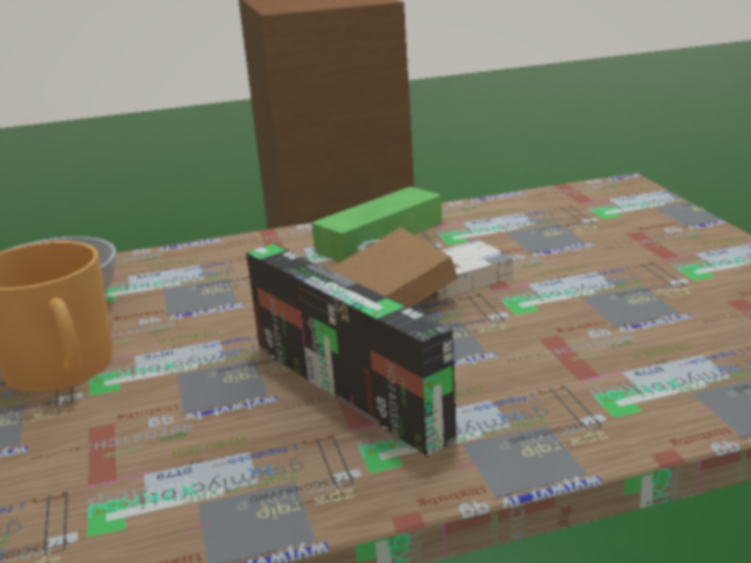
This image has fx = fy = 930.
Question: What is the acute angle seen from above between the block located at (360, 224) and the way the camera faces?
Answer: About 49°

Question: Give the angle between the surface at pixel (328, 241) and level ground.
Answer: About 90°

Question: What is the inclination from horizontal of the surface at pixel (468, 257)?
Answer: About 0°

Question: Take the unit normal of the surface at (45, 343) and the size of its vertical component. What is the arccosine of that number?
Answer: About 86°

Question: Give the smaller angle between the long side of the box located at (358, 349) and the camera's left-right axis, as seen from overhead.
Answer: About 52°

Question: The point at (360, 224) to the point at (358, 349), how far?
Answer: About 30 centimetres

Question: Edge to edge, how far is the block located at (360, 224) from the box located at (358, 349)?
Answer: About 16 centimetres

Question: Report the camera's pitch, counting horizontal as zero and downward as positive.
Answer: About 24°

